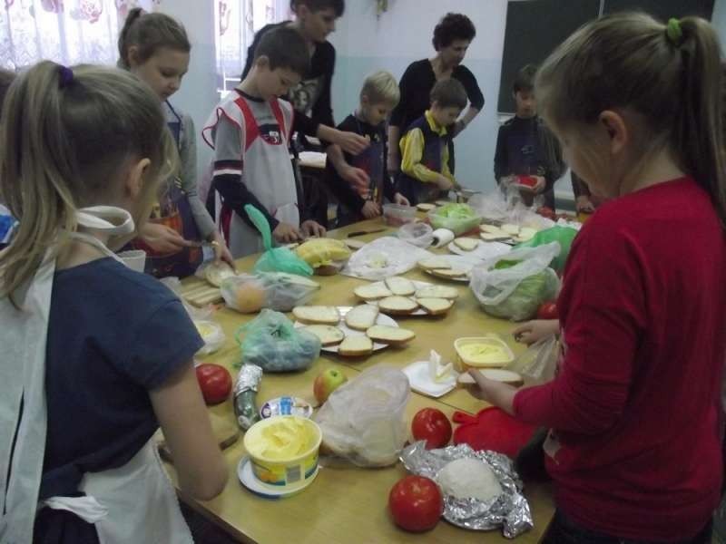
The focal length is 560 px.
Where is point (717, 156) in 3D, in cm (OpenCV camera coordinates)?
(49, -16, 77)

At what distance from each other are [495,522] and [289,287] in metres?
0.97

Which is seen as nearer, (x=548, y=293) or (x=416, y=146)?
(x=548, y=293)

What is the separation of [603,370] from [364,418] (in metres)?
0.43

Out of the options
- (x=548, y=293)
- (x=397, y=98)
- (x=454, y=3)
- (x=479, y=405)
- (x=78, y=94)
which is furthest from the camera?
(x=454, y=3)

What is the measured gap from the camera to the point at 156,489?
86 cm

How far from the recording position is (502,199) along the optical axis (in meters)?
2.83

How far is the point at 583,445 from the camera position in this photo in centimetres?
87

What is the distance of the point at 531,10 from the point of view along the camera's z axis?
465 centimetres

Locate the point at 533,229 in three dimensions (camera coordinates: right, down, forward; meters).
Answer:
(0.79, -0.20, 2.60)

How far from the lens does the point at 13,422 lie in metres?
0.74

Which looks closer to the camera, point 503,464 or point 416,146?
point 503,464

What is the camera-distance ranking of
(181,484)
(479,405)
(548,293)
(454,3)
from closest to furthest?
1. (181,484)
2. (479,405)
3. (548,293)
4. (454,3)

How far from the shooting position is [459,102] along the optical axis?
10.0 feet

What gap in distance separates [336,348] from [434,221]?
1272 millimetres

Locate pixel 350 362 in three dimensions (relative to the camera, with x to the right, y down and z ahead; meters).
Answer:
(-0.03, 0.23, 1.41)

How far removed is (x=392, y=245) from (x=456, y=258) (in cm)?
26

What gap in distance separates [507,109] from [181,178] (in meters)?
3.78

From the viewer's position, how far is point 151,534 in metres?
0.86

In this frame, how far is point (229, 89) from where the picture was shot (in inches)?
179

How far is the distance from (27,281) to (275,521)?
1.64 ft

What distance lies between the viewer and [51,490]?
0.75 m

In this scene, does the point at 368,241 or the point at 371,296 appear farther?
the point at 368,241
